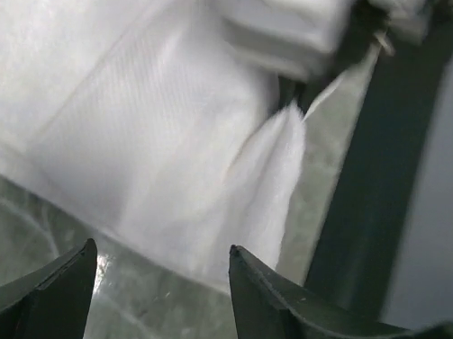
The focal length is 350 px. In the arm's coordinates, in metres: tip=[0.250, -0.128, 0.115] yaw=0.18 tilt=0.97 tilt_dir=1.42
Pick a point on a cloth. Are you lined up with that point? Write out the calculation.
Cloth: pixel (110, 102)
Going straight down, the gripper lands at: (102, 236)
Offset right in the picture ≈ -0.002 m
Offset up in the picture ≈ 0.090 m
Picture right, in the arm's axes = (cos(yaw), sin(yaw)) = (cos(0.18), sin(0.18)) = (0.984, 0.179)
Picture up, in the arm's axes = (-sin(yaw), cos(yaw)) = (-0.179, 0.984)
Move = offset right · picture right + offset up · picture up = -0.002 · (0.984, 0.179) + 0.090 · (-0.179, 0.984) = (-0.018, 0.088) m
New position = tip + move = (0.250, -0.128) + (-0.018, 0.088) = (0.232, -0.040) m
Distance to move = √((-0.018)² + 0.088²) = 0.090 m
Lined up (within 0.02 m)? 0.090 ≥ 0.02, so no
